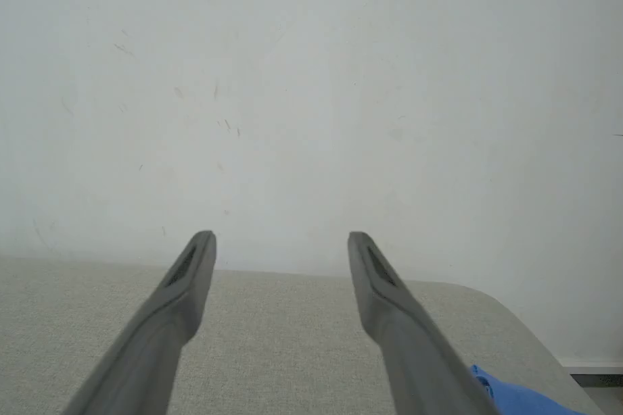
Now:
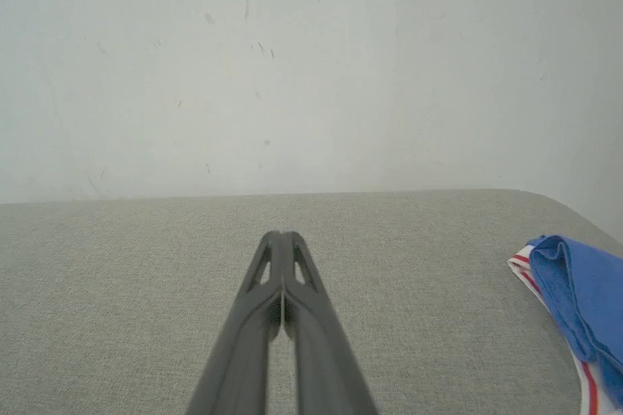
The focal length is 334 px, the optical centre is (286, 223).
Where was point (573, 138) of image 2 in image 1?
[519, 235]
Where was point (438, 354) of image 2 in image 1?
out of view
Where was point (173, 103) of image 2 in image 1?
[134, 165]
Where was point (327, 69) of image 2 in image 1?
[290, 151]
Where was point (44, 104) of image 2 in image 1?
out of view
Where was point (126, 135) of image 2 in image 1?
[82, 190]
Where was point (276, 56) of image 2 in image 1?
[241, 134]
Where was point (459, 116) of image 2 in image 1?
[413, 206]
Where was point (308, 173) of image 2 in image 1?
[266, 245]
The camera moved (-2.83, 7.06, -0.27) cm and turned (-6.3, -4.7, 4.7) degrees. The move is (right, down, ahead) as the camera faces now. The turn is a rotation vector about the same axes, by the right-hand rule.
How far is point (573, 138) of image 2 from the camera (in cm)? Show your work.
In image 1: (519, 235)
Lens distortion: too large to triangulate
Depth ~ 57.1 cm
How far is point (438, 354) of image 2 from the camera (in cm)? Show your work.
In image 1: out of view, so can't triangulate
Depth ~ 23.4 cm
